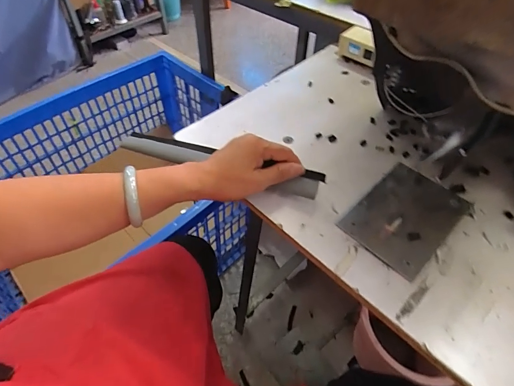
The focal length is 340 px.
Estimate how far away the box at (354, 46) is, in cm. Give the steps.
Edge pixels: (356, 25), (356, 63)
True size ≈ 6.8 cm
Size in pixels = 63 − 25 = 38 px
Depth = focal length × true size / size in pixels = 340 × 6.8 / 38 = 60.8 cm
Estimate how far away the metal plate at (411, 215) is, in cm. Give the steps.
Edge pixels: (437, 182), (374, 256)
True size ≈ 11.3 cm
Size in pixels = √((437 − 374)² + (256 − 182)²) = 97 px
Depth = focal length × true size / size in pixels = 340 × 11.3 / 97 = 39.6 cm
